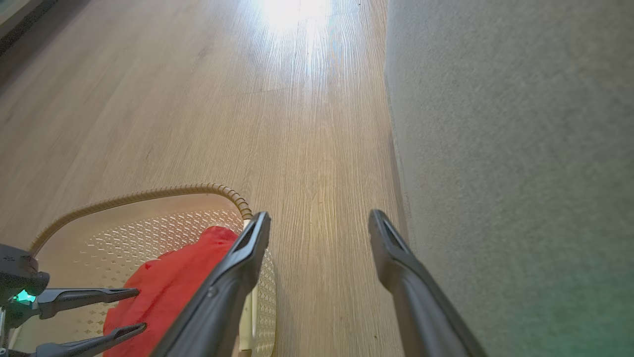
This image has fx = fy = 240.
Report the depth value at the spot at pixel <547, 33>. Roughly 8.7 cm.
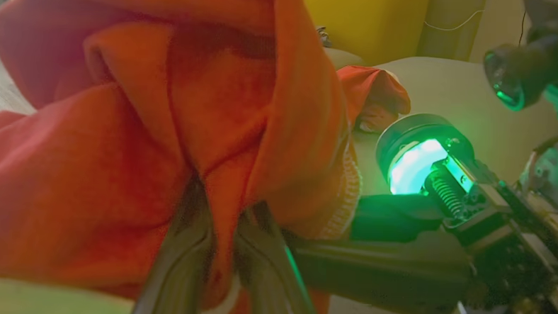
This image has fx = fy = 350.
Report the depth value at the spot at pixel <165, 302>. Roughly 6.3 cm.
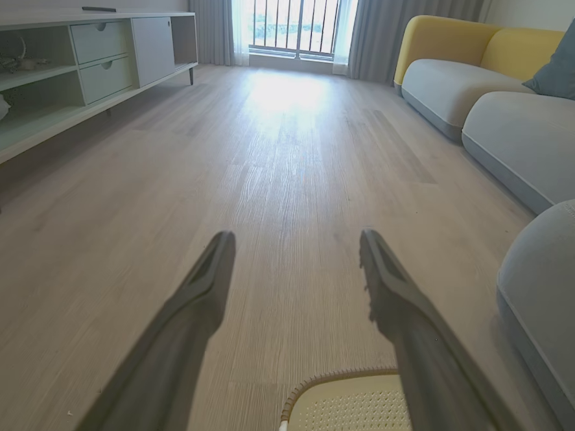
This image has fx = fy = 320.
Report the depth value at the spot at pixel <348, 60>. Roughly 317.4 cm.
